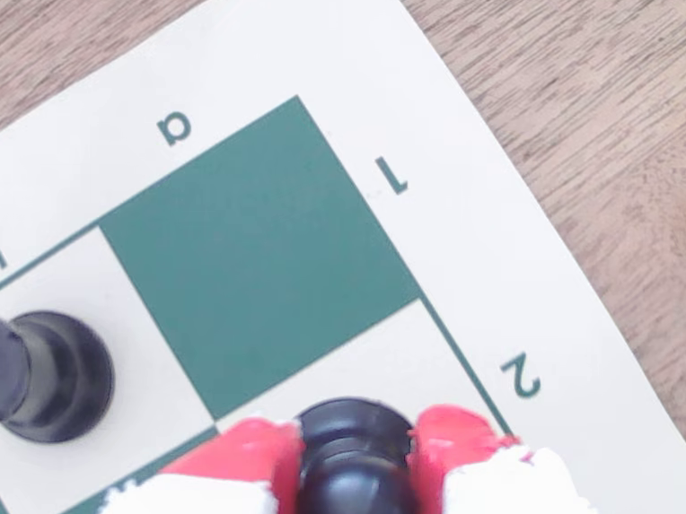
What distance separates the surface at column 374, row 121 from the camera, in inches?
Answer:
It's roughly 6.7 inches from the lens.
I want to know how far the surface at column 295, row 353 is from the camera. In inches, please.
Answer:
The surface at column 295, row 353 sits about 6.6 inches away.
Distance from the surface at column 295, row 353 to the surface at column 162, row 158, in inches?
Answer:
Somewhere around 1.5 inches.
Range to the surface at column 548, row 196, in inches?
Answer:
Its depth is about 6.6 inches.
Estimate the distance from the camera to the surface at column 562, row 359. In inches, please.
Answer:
The surface at column 562, row 359 sits about 6.5 inches away.
